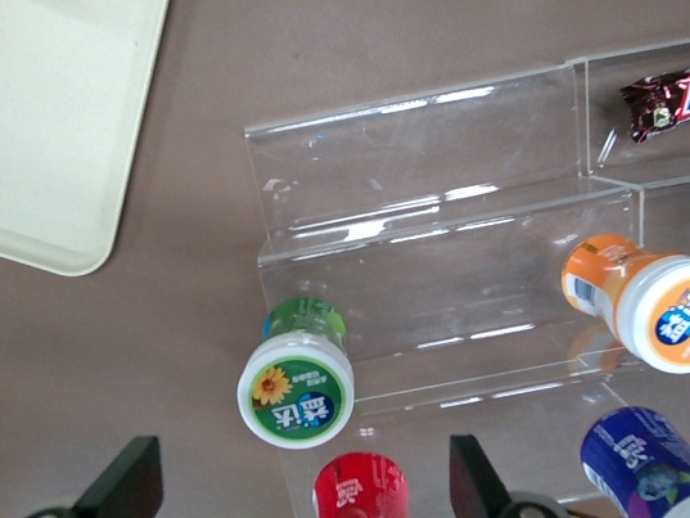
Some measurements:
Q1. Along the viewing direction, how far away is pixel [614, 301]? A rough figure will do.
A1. 244 millimeters

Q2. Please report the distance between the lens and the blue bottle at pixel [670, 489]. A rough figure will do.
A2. 204 millimeters

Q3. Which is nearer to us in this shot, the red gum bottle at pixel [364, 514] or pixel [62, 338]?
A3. the red gum bottle at pixel [364, 514]

